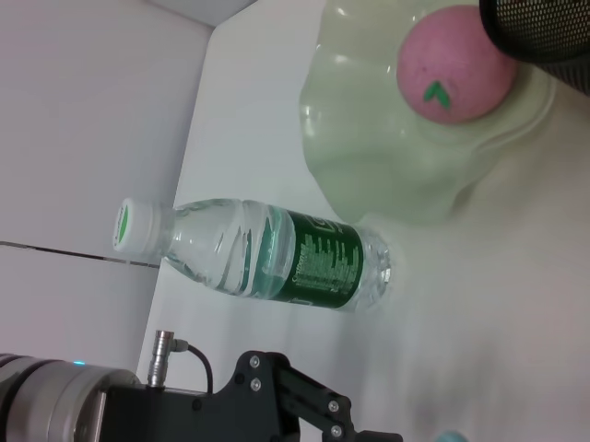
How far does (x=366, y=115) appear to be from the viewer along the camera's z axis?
0.40m

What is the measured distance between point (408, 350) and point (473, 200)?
10.2cm

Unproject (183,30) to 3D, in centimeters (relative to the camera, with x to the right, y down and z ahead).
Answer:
(-16.2, -26.6, 77.9)

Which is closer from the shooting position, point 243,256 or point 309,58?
point 243,256

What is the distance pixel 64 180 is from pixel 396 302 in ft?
1.76

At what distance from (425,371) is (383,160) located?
0.14m

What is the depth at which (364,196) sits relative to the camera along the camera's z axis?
13.71 inches

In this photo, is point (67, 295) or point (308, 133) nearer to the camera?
point (308, 133)

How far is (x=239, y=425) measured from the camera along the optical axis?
22.9 centimetres

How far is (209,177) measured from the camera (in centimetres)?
69.2

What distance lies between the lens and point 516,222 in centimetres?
30.4

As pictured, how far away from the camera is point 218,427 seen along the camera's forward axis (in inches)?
9.16

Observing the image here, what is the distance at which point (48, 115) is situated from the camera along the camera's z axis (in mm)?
717

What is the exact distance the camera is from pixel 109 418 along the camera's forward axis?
24.9 cm

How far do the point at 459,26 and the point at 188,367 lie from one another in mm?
475

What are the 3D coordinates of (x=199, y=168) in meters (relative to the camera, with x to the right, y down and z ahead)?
(-0.132, -0.070, 0.728)

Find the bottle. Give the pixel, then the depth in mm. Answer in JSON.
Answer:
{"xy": [277, 259], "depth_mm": 331}

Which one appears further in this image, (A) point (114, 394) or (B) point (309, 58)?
(B) point (309, 58)
